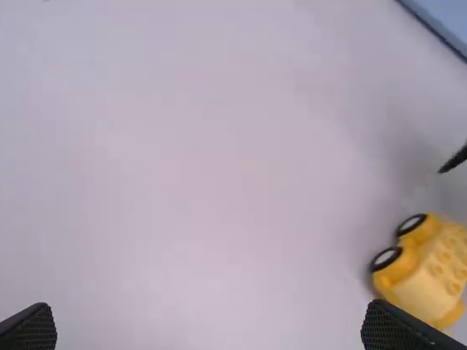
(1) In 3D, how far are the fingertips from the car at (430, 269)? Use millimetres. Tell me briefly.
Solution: Around 201 millimetres, I'd say.
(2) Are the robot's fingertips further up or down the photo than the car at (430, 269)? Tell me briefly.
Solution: In the photo, the robot's fingertips appear further down.
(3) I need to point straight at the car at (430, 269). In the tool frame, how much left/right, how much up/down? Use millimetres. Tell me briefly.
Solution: Move 154 millimetres to the right and 68 millimetres down.
